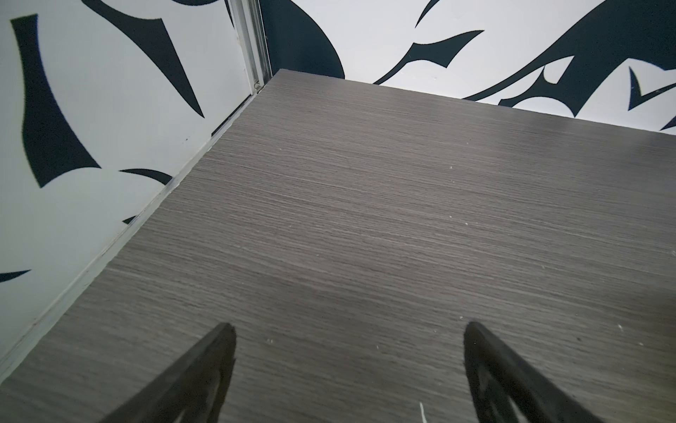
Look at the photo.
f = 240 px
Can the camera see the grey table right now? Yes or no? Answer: yes
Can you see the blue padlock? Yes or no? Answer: no
